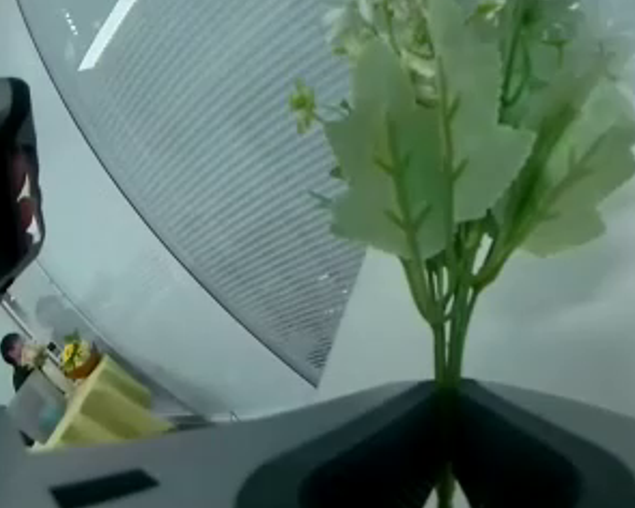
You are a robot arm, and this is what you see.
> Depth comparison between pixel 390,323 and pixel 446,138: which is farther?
pixel 390,323
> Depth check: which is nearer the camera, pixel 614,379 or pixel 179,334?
pixel 614,379
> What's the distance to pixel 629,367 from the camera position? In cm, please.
approximately 12.6 cm
